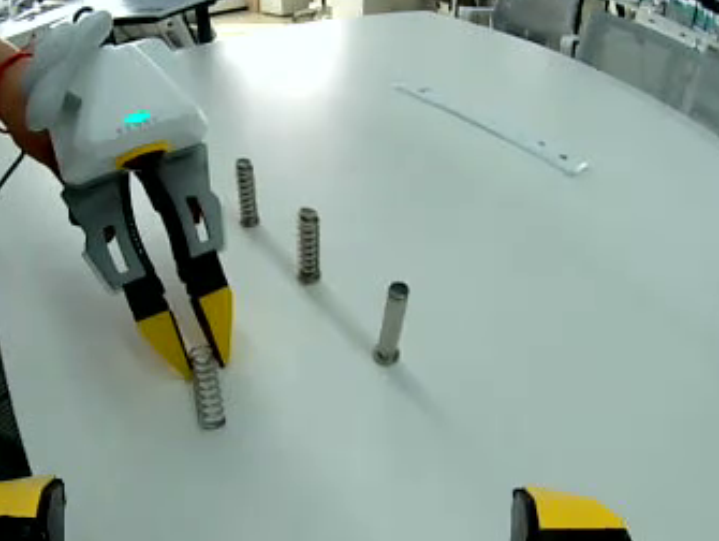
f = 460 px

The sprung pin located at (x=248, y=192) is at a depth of 13 inches.
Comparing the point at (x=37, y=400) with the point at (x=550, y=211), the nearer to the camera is the point at (x=37, y=400).
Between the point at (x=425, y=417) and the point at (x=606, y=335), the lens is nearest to the point at (x=425, y=417).
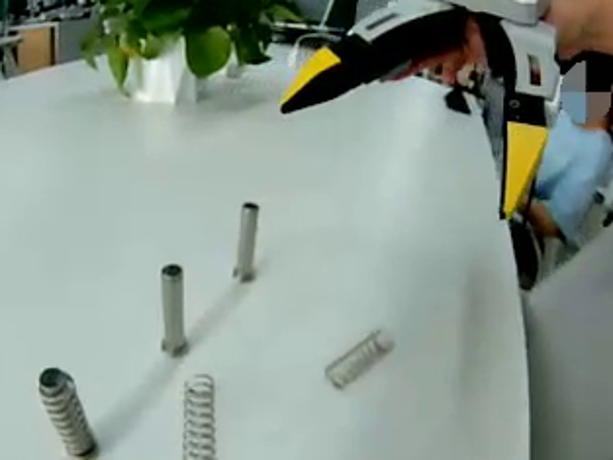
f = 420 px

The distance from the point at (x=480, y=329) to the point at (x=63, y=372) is 11 inches.
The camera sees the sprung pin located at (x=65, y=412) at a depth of 5 inches.
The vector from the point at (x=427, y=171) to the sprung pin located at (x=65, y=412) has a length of 21 inches.
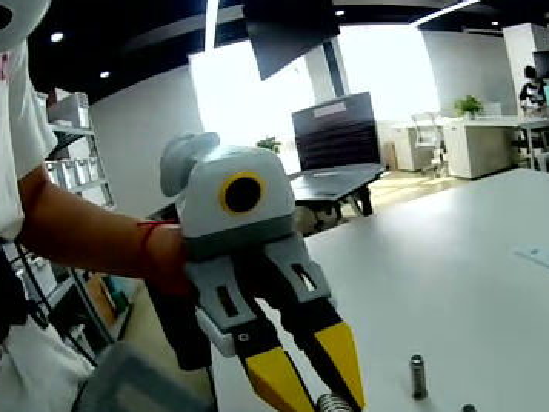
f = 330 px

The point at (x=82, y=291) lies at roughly 74 inches from the camera.
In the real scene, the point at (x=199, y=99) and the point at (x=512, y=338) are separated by 174 inches, point to point.
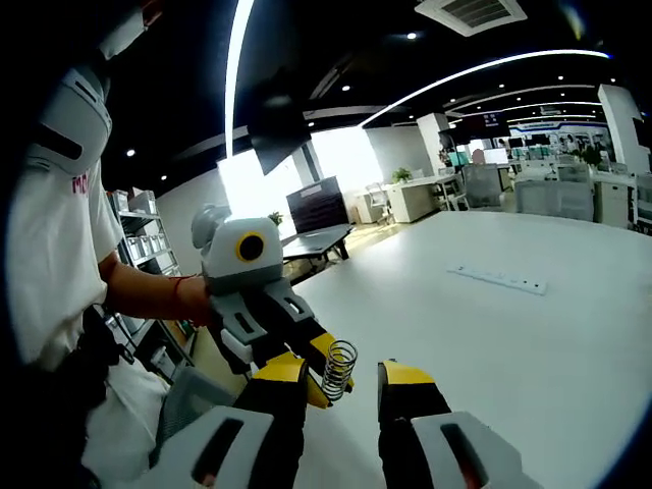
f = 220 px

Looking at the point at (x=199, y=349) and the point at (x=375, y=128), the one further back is the point at (x=375, y=128).
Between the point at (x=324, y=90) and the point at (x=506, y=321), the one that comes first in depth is the point at (x=506, y=321).
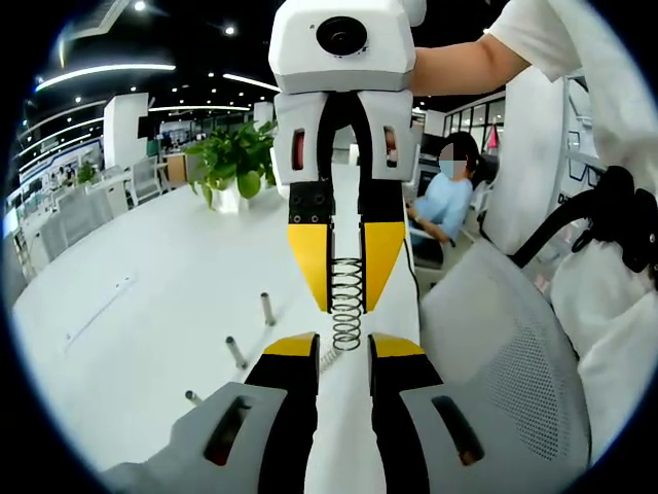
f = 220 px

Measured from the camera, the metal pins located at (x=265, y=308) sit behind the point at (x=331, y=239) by 7 inches.
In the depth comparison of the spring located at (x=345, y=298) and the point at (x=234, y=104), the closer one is the spring located at (x=345, y=298).
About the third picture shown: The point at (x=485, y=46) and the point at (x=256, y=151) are 252 inches apart.
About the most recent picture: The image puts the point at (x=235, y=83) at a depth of 160 inches.
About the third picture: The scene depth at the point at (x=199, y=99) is 165 inches.
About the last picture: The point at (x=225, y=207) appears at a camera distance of 26 inches.
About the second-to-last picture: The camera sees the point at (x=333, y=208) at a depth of 38 inches.
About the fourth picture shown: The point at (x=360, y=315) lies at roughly 20 inches from the camera.
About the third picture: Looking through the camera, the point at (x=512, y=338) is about 12 inches away.
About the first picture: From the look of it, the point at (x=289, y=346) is 11 inches from the camera.
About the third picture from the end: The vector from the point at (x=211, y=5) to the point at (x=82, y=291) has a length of 105 inches.
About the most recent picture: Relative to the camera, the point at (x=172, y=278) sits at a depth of 14 inches.
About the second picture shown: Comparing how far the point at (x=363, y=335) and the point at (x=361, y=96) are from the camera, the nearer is the point at (x=363, y=335).
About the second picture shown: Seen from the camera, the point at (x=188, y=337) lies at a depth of 9 inches.
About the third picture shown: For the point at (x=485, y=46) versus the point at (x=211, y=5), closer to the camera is the point at (x=211, y=5).
